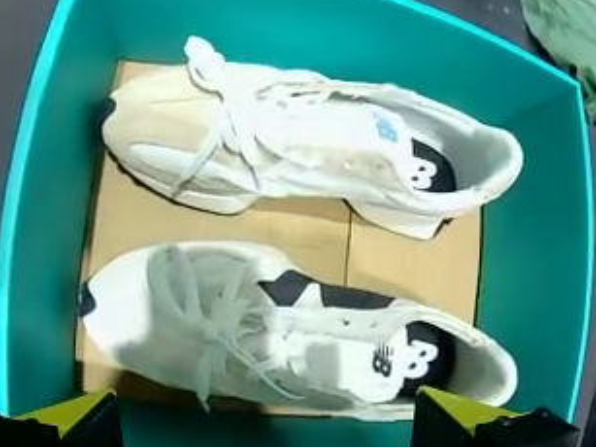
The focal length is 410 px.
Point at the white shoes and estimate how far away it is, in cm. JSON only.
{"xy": [298, 329], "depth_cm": 22.6}
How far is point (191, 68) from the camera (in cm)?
24.2
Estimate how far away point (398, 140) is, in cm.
24.5
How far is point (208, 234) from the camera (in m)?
0.312
